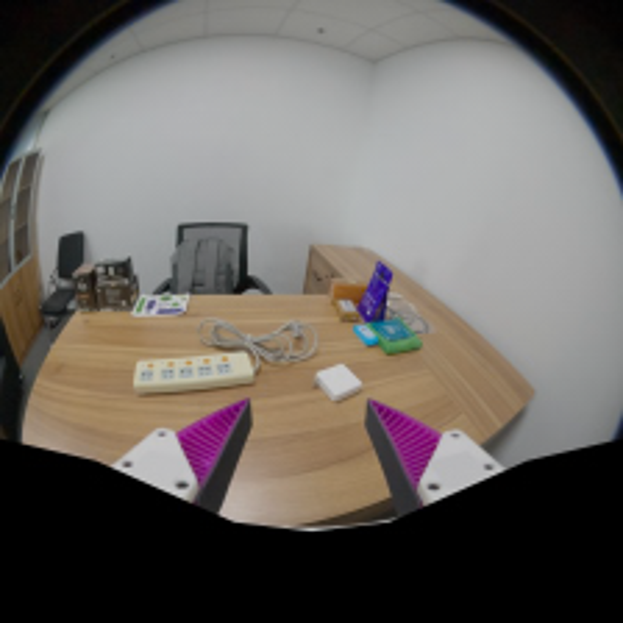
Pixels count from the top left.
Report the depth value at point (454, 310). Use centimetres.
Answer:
107 cm
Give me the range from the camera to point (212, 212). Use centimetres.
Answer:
160 cm
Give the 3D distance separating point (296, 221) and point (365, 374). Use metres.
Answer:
1.56 m
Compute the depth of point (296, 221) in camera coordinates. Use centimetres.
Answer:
185 cm
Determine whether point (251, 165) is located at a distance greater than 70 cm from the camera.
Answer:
Yes
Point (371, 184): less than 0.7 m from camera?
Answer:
No
